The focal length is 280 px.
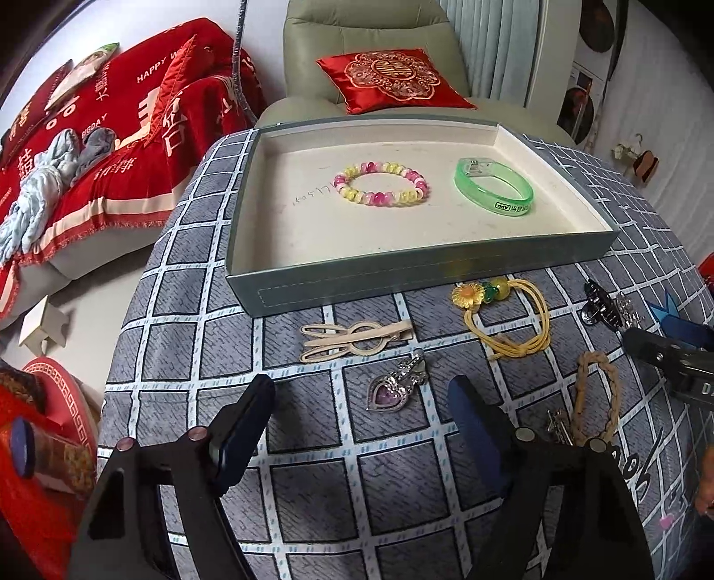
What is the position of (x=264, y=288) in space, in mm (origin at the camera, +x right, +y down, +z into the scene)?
(-45, -8, 124)

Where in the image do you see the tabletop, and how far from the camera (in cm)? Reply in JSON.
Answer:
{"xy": [187, 321], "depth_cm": 14.3}

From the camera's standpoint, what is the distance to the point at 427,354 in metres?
0.131

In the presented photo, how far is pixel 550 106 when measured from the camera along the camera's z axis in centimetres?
79.7

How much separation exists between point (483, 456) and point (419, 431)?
43mm

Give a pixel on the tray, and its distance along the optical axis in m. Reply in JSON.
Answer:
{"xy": [402, 279], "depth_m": 0.142}

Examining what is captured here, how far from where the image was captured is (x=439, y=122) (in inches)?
10.00

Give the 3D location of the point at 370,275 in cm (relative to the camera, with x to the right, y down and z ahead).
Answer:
(0.5, -1.5, 13.3)

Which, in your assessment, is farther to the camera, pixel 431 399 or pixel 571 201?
pixel 571 201

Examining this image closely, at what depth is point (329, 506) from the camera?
0.301 ft

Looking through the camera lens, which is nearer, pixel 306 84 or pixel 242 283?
pixel 242 283

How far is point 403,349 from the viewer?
0.436 ft

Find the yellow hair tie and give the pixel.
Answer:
(508, 319)

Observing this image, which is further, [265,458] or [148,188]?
[148,188]

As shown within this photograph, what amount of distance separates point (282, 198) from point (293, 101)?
617 mm

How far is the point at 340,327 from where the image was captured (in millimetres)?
139

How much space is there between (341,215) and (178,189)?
0.685m

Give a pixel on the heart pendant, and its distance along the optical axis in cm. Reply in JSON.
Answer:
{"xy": [394, 387], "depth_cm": 11.8}

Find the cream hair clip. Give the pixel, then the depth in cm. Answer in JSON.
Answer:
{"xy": [353, 339], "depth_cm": 13.3}

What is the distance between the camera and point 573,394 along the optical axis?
0.373 feet

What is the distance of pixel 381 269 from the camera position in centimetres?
13.1

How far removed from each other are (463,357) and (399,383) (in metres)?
0.037
